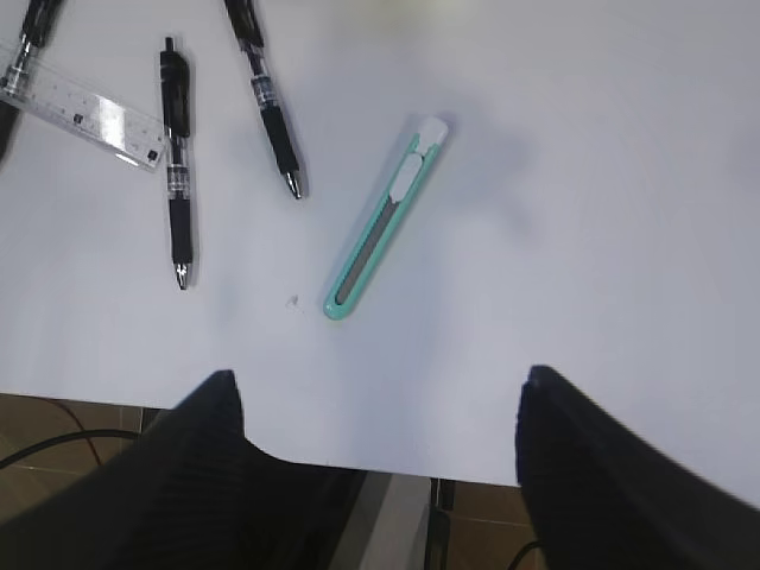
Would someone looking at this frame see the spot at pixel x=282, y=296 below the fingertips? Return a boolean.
false
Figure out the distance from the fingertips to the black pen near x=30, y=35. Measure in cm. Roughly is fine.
36
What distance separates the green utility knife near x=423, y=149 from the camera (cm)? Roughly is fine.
32
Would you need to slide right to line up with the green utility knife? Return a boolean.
true
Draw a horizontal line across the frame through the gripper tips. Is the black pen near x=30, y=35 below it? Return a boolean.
false
